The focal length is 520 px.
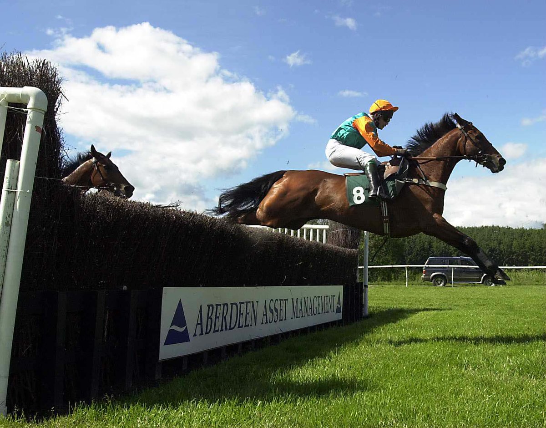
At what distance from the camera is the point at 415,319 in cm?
932

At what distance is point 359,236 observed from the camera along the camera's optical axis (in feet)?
38.8

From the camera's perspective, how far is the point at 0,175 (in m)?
3.13

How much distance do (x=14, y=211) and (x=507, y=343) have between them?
5.41m

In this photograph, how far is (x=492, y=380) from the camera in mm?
4027

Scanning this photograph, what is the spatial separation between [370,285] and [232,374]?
76.7 ft

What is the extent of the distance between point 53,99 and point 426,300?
44.7 ft

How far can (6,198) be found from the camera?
2930 mm

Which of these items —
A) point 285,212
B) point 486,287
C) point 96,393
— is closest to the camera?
point 96,393

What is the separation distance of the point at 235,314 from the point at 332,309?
3.63 m

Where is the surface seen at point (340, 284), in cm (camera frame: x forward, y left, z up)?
(988, -128, -135)

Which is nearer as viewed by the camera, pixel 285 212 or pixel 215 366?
pixel 215 366

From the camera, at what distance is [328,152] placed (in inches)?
252

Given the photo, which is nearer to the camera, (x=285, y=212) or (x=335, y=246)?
(x=285, y=212)

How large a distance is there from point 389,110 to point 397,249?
4325 centimetres

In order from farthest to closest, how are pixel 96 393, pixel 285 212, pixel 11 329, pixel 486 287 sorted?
pixel 486 287
pixel 285 212
pixel 96 393
pixel 11 329

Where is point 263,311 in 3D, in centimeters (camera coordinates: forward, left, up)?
(612, 12, -115)

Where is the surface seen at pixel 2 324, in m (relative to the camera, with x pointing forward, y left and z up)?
(2.86, 1.50, -0.61)

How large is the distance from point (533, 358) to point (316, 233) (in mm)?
6647

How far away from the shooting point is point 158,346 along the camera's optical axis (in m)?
4.12

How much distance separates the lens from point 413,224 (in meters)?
6.18

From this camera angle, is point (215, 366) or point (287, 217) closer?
point (215, 366)

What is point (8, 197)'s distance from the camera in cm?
294
